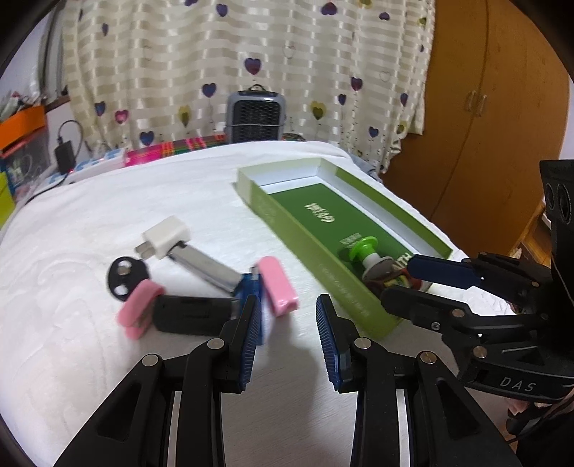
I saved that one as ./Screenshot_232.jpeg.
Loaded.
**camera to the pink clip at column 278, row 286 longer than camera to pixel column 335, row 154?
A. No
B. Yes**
A

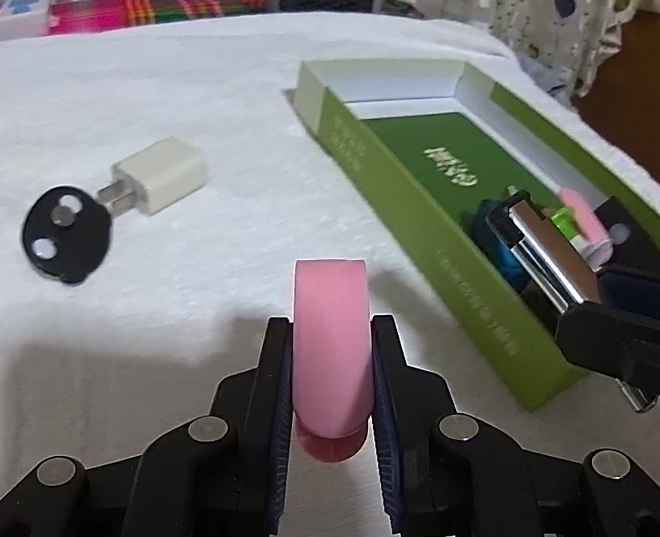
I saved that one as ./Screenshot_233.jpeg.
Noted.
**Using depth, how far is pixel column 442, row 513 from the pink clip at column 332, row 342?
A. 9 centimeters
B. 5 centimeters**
B

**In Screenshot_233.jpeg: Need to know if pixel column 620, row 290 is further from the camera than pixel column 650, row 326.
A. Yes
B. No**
A

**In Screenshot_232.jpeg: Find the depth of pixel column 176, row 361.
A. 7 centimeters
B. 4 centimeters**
A

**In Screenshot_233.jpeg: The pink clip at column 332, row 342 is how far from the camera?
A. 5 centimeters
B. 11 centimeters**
B

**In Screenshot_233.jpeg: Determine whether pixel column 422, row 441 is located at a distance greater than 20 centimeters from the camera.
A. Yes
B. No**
B

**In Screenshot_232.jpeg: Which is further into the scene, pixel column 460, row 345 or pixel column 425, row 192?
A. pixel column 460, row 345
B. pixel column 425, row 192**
B

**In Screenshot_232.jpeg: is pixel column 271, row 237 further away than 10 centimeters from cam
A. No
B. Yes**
B

